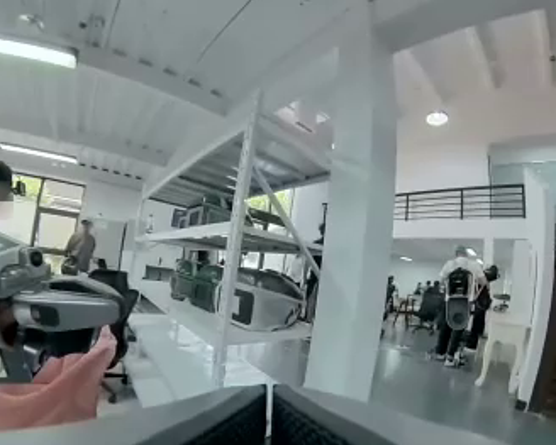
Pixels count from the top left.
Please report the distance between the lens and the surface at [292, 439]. 75 mm
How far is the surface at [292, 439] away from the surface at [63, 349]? 257 mm
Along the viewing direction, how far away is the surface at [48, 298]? 180 mm
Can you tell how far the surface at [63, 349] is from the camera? 193 mm
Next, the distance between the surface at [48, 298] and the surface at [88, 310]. 43 mm
